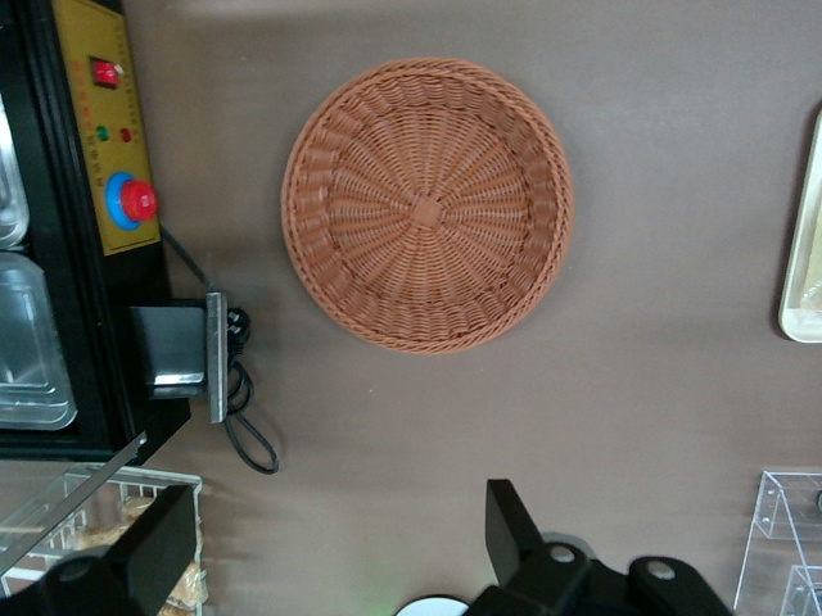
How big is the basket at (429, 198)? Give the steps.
Actual size ≈ 29.0 cm
Edges: (427, 58), (427, 352)
Size in pixels = 352 - 58 = 294 px
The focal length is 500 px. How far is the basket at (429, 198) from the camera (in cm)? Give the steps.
Depth = focal length * actual size / size in pixels = 500 * 29.0 / 294 = 49.3 cm
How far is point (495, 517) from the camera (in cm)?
13.4
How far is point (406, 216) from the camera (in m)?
0.544
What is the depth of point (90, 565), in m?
0.105
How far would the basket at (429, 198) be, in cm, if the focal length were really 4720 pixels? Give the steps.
Depth = focal length * actual size / size in pixels = 4720 * 29.0 / 294 = 465.6 cm
